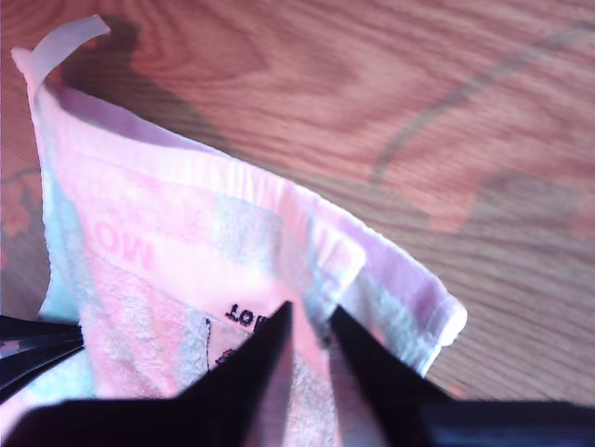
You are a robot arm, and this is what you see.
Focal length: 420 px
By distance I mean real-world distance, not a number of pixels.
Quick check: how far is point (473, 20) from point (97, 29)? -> about 16.4 centimetres
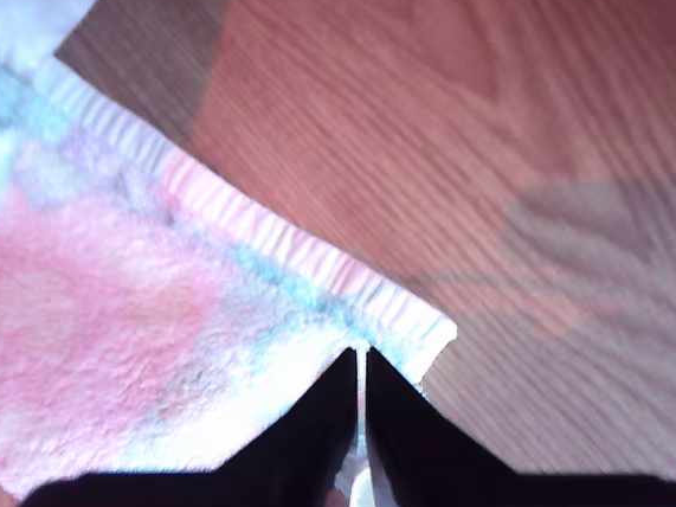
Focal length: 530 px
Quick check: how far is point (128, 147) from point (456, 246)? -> about 11.9 centimetres
